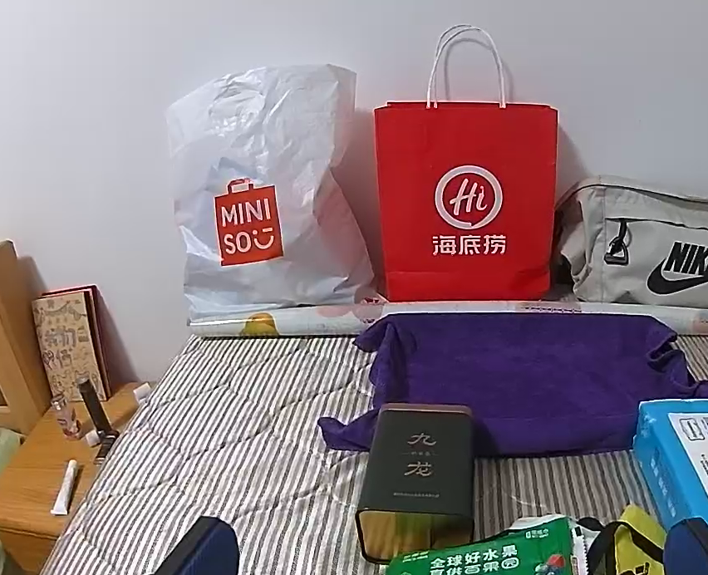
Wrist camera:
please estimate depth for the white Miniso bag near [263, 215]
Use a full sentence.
The distance between the lens and the white Miniso bag near [263, 215] is 61.7 cm.
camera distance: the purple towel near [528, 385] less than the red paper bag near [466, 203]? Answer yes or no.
Yes
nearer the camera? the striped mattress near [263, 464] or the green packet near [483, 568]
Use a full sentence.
Depth-wise, of the striped mattress near [263, 464] and the green packet near [483, 568], the nearer is the green packet.
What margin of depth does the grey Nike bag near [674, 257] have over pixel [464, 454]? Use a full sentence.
Compared with pixel [464, 454], the grey Nike bag near [674, 257] is farther from the lens by 23.4 cm.
